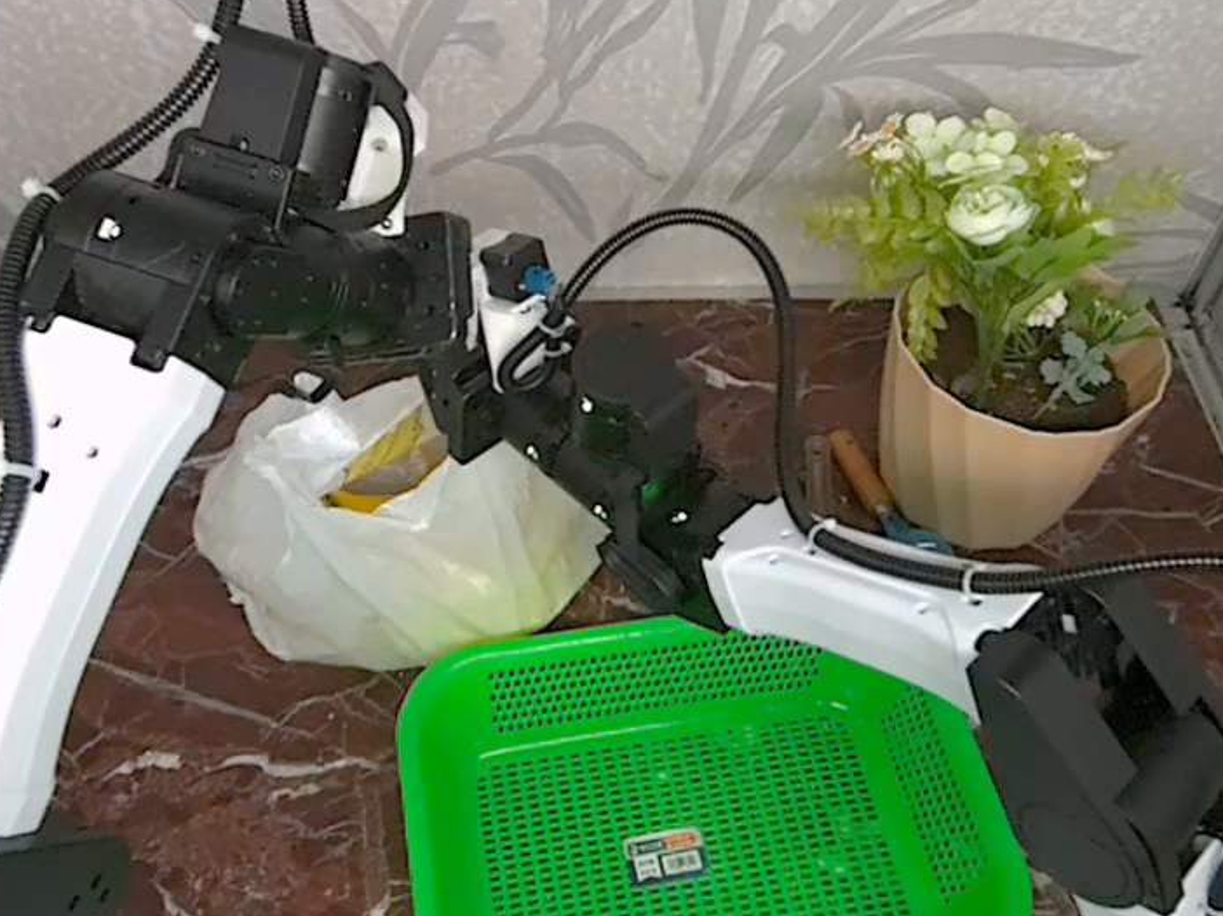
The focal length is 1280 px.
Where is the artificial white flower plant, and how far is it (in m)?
(992, 234), 0.857 m
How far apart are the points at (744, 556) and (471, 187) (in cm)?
59.6
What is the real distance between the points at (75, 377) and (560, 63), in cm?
70.3
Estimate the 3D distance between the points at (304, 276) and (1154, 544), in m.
0.811
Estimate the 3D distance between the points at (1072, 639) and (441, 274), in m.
0.337
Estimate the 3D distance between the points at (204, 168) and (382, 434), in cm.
38.3
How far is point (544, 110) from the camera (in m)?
1.118
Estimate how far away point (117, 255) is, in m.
0.469
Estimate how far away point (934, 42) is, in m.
1.066
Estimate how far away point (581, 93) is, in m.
1.106
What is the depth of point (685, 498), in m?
0.728
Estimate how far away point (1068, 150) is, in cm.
86.1
